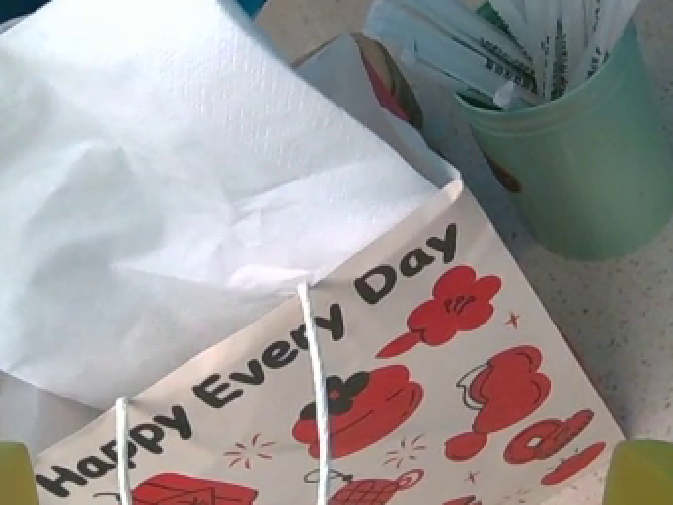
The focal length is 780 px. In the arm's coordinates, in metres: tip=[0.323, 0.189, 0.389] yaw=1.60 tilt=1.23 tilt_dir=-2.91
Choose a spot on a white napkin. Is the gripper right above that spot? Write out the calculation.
White napkin: pixel (152, 178)
Going straight down, the gripper lands: below the image
Error right in the image: about -0.093 m
Error up in the image: about 0.137 m
Image right, in the arm's axes = (cos(yaw), sin(yaw)) = (cos(1.60), sin(1.60)) = (-0.029, 1.000)
Image up, in the arm's axes = (-sin(yaw), cos(yaw)) = (-1.000, -0.029)
Move = error right * image right + error up * image up = -0.093 * (-0.029, 1.000) + 0.137 * (-1.000, -0.029) = (-0.134, -0.097) m
Target = tip + move = (0.323, 0.189) + (-0.134, -0.097) = (0.189, 0.092) m
Distance to move = sqrt((-0.134)^2 + (-0.097)^2) = 0.165 m
Lined up (within 0.02 m)? 0.165 >= 0.02, so no
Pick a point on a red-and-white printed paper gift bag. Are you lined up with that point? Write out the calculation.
Red-and-white printed paper gift bag: pixel (468, 415)
Going straight down, the gripper lands: below the image
Error right in the image: about -0.055 m
Error up in the image: about 0.119 m
Image right, in the arm's axes = (cos(yaw), sin(yaw)) = (cos(1.60), sin(1.60)) = (-0.029, 1.000)
Image up, in the arm's axes = (-sin(yaw), cos(yaw)) = (-1.000, -0.029)
Move = error right * image right + error up * image up = -0.055 * (-0.029, 1.000) + 0.119 * (-1.000, -0.029) = (-0.117, -0.058) m
Target = tip + move = (0.323, 0.189) + (-0.117, -0.058) = (0.206, 0.131) m
Distance to move = sqrt((-0.117)^2 + (-0.058)^2) = 0.131 m
Lined up (within 0.02 m)? 0.131 >= 0.02, so no
